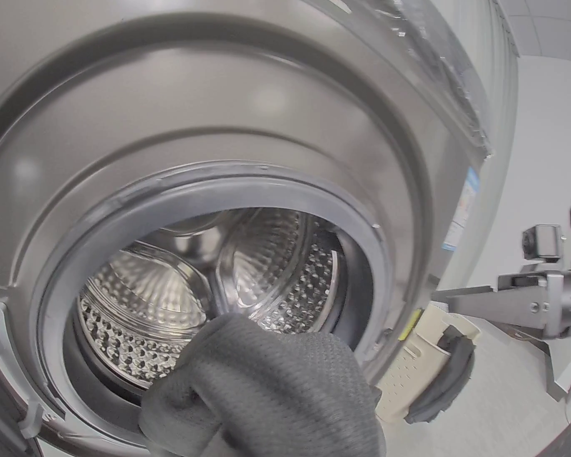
> Distance of the point at (x=143, y=282) from the lens?
(A) 62in
(B) 14in
(C) 30in
(B) 14in
> Report the point-to-point distance between the point at (x=110, y=190) and the point at (x=143, y=282).
(A) 51in
(B) 27in
(C) 14in
(C) 14in
> Who's closer to the camera, the point at (x=226, y=234) or the point at (x=110, y=190)?
(A) the point at (x=226, y=234)
(B) the point at (x=110, y=190)
(B) the point at (x=110, y=190)
> I'm wondering how far the point at (x=290, y=192) is from the point at (x=197, y=181).
(A) 1in
(B) 3in
(C) 2in
(C) 2in
> What's the distance to the point at (x=290, y=192) from the camera position?
(A) 5in
(B) 11in
(A) 5in
> farther from camera: the point at (x=396, y=371) or the point at (x=366, y=343)?
(A) the point at (x=366, y=343)
(B) the point at (x=396, y=371)
(B) the point at (x=396, y=371)
> Is the point at (x=197, y=181) less than 2in out from the lens?
(A) Yes
(B) No
(B) No
> Estimate the real-world distance between the point at (x=226, y=234) and the point at (x=366, y=343).
(A) 21in
(B) 12in
(B) 12in
